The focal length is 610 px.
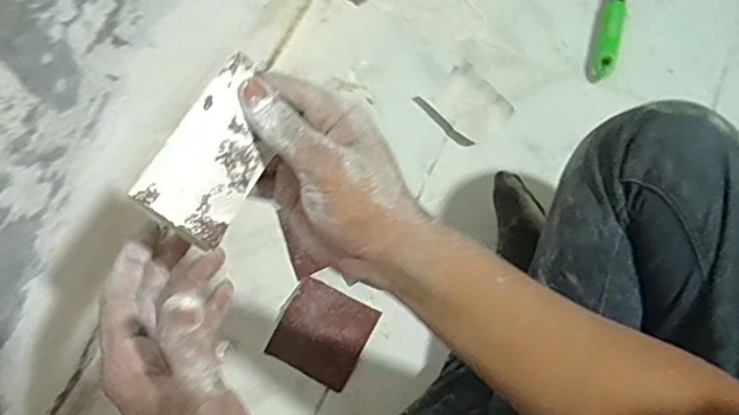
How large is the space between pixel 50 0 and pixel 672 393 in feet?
1.612

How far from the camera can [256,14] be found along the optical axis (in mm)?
739

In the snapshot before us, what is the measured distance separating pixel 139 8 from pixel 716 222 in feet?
1.674

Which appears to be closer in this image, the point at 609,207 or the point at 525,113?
the point at 609,207

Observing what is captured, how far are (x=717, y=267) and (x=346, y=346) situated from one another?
0.377m

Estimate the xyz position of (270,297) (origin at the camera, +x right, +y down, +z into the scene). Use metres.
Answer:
(-0.114, 0.103, 0.699)

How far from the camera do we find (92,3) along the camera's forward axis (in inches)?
19.09

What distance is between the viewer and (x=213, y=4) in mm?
648

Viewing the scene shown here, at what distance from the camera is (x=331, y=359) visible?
2.198 ft

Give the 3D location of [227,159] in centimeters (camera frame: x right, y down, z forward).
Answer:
(-7.7, -2.6, 32.9)

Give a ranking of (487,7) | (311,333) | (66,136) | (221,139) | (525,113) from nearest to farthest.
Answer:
(221,139) < (66,136) < (311,333) < (525,113) < (487,7)

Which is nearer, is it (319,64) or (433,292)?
(433,292)

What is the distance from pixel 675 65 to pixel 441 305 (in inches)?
25.54

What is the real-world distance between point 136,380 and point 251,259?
1.314 feet

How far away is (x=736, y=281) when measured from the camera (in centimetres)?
44.7

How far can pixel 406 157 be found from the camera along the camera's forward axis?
79.2cm

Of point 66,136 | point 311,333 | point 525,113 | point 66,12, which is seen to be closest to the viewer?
point 66,12

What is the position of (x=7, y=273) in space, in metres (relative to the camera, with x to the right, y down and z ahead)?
(-0.306, 0.056, 0.513)

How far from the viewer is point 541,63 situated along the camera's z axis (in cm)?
83.0

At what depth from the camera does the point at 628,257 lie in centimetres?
48.4

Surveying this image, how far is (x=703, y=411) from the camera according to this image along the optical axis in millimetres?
344

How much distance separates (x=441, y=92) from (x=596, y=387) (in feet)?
1.763

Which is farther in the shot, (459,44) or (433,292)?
(459,44)
